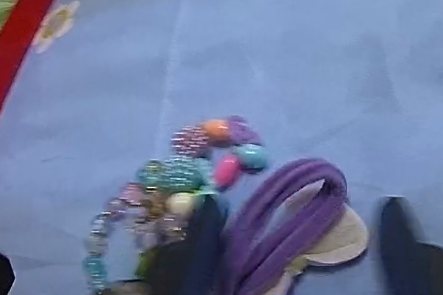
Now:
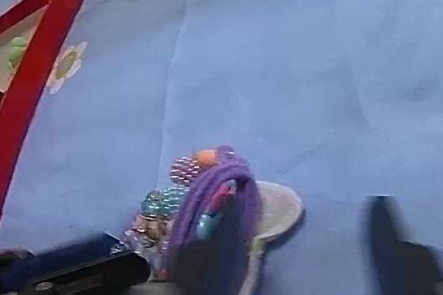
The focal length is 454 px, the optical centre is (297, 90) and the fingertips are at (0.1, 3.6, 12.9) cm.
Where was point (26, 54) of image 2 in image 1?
[13, 11]
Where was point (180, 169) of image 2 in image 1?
[184, 138]
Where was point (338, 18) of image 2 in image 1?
out of view
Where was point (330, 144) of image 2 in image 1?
[355, 123]
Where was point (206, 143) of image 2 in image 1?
[215, 112]
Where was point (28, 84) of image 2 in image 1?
[13, 42]
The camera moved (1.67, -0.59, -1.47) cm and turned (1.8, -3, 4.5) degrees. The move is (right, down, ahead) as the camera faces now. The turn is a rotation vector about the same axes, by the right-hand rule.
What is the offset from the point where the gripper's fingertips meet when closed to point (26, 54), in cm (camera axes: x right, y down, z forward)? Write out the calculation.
Same point in image 1: (13, 11)
Lens distortion: too large to triangulate
Estimated depth ≈ 29.1 cm
Right of the camera ≈ -20.0 cm
Down from the camera ≈ -2.6 cm
From the fingertips = (right, down, depth) - fingertips = (-20.0, -2.6, 29.1) - (0.1, 3.6, 12.9) = (-20.1, -6.2, 16.2) cm
Is that point where the fingertips would close? no
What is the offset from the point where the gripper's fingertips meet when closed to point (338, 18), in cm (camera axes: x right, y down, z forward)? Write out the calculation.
Same point in image 1: out of view, so can't triangulate
Estimated depth ≈ 19.6 cm
Right of the camera = (x - centre x) * depth / focal length = (338 - 297) * 19.6 / 454 = 1.8 cm
Down from the camera = (y - centre y) * depth / focal length = (18 - 90) * 19.6 / 454 = -3.1 cm
From the fingertips = (right, down, depth) - fingertips = (1.8, -3.1, 19.6) - (0.1, 3.6, 12.9) = (1.7, -6.7, 6.7) cm
Is that point where the fingertips would close? no
